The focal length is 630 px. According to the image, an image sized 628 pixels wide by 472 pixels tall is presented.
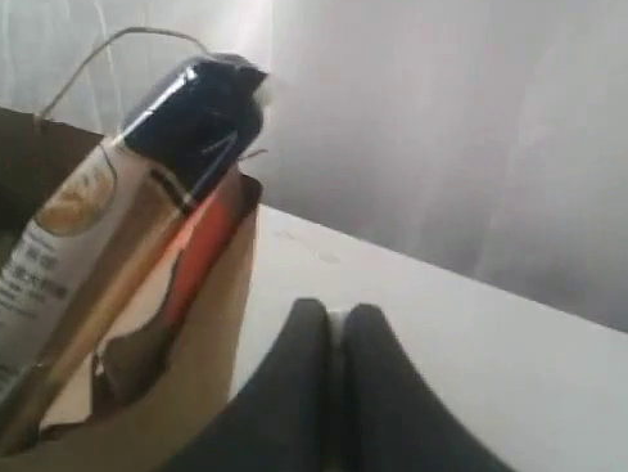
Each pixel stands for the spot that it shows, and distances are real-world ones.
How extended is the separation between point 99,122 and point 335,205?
0.318 m

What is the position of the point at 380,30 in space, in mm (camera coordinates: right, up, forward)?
(55, 175, 525)

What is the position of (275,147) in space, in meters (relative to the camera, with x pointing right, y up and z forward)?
(-0.044, 0.094, 0.667)

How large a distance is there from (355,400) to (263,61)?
538mm

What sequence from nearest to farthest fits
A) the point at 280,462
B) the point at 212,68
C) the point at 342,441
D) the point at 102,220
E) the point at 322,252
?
the point at 280,462 → the point at 342,441 → the point at 212,68 → the point at 102,220 → the point at 322,252

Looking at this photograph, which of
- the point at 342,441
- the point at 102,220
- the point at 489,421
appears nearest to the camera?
the point at 342,441

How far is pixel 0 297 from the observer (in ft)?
0.896

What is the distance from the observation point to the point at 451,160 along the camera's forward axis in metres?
0.585

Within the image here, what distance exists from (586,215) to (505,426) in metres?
0.206

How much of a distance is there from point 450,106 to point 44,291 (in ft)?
1.265

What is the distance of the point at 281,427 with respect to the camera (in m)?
0.078

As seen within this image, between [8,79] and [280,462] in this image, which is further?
[8,79]

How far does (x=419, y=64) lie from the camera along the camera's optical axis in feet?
1.747

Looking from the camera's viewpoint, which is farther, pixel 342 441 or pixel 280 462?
pixel 342 441

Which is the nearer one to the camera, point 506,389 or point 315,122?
point 506,389

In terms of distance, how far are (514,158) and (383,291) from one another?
16.8cm

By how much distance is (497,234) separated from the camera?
0.624 metres

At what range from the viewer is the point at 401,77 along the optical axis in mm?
548

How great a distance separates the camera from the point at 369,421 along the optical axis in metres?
0.080

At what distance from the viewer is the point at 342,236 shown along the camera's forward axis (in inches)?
24.05

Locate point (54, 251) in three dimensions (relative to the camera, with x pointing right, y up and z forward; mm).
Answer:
(-109, -6, 269)

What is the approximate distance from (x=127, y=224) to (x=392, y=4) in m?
0.335

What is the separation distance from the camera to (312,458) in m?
0.073
